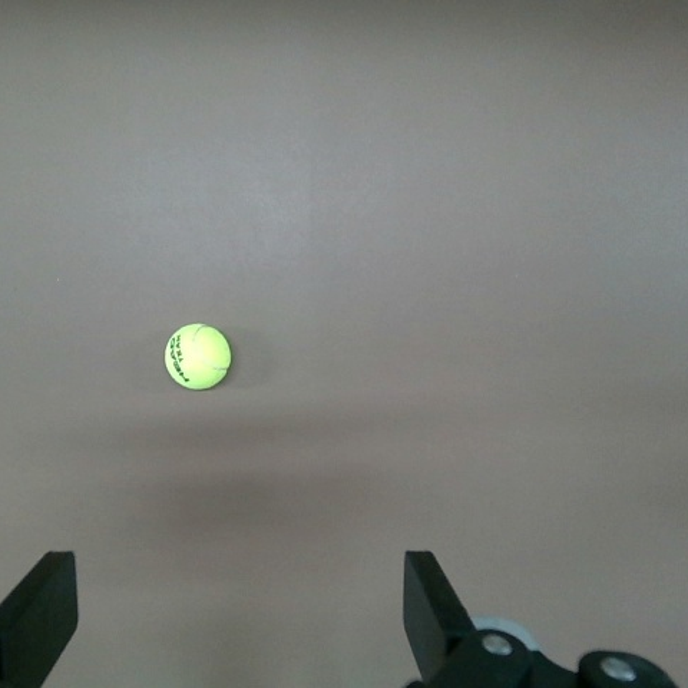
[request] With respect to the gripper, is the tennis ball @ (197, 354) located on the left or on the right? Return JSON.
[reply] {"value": "left"}
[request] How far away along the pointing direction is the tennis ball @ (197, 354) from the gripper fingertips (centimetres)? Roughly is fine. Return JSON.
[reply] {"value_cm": 38}
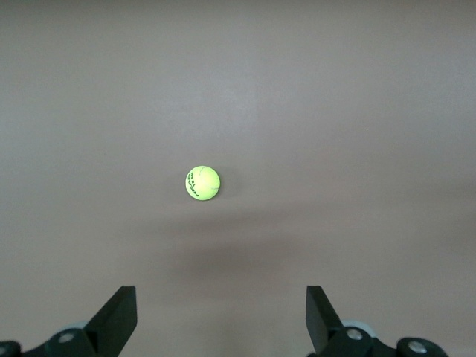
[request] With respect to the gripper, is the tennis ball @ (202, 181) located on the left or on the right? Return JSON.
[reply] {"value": "left"}
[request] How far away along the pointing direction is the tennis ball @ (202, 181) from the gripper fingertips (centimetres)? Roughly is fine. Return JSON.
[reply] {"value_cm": 38}
